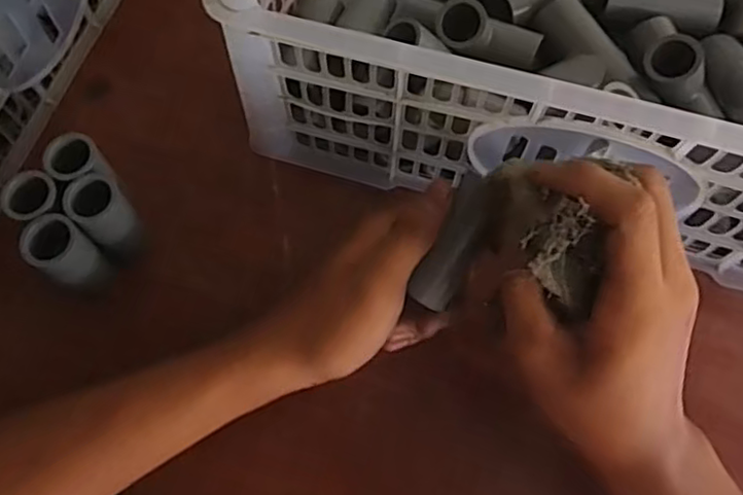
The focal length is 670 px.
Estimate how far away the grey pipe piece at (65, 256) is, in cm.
36.8
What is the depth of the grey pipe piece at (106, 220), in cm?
38.4
